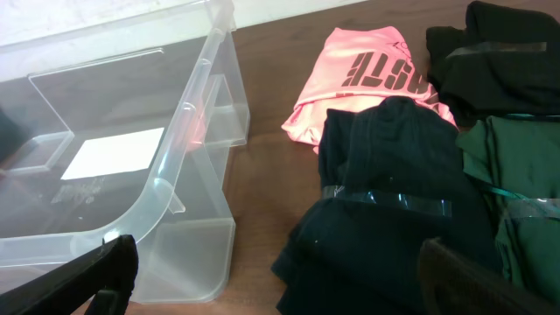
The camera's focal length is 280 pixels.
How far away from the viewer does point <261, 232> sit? 248 millimetres
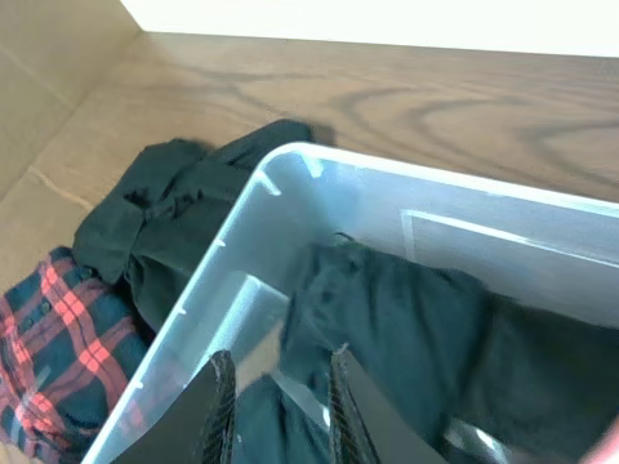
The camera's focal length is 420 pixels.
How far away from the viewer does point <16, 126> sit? 664 millimetres
